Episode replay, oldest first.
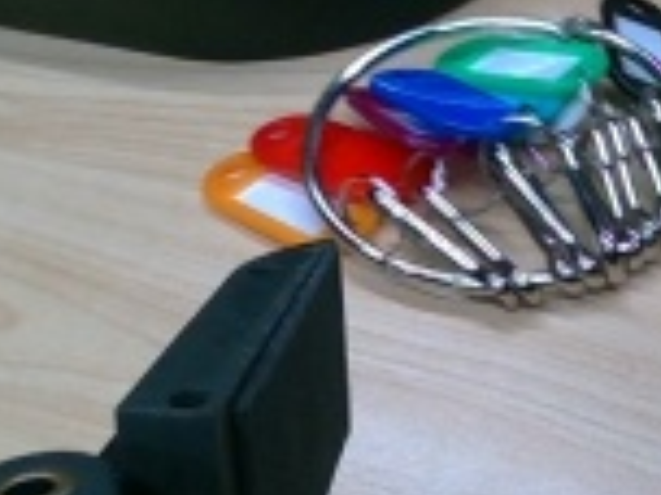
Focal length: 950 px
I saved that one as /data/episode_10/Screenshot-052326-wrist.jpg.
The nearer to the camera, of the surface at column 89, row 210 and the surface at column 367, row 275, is the surface at column 367, row 275.
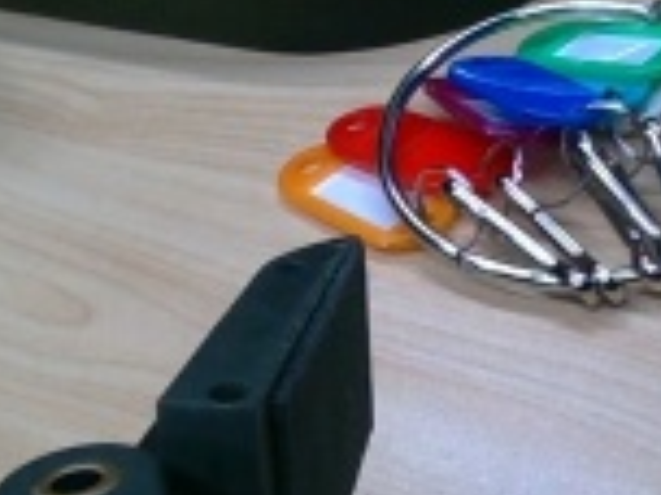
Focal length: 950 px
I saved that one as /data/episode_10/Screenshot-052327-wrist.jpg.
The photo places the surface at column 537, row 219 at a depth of 178 mm.
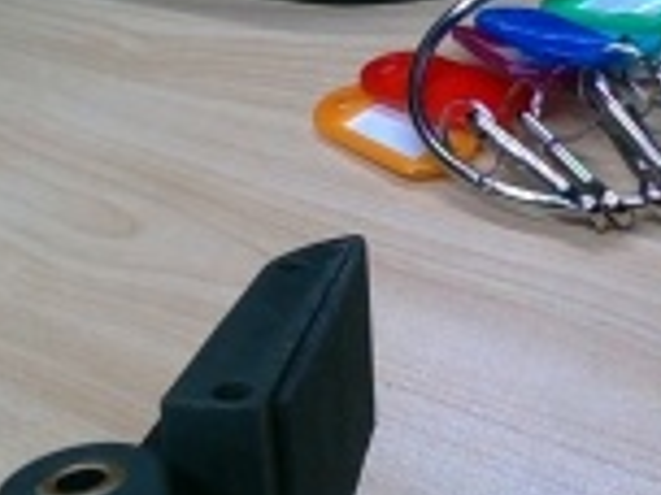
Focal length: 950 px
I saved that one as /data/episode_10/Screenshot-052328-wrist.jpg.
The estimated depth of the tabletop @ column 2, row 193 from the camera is 247 mm.
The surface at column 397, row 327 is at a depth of 179 mm.
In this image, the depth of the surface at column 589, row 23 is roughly 221 mm.
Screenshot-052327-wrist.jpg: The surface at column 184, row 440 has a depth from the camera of 74 mm.
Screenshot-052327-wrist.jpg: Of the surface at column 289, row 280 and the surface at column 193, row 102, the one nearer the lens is the surface at column 289, row 280.
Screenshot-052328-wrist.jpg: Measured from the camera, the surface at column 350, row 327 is 96 mm away.
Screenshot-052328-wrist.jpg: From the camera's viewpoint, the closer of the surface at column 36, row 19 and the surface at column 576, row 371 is the surface at column 576, row 371.
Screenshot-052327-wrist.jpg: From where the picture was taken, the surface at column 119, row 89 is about 274 mm away.
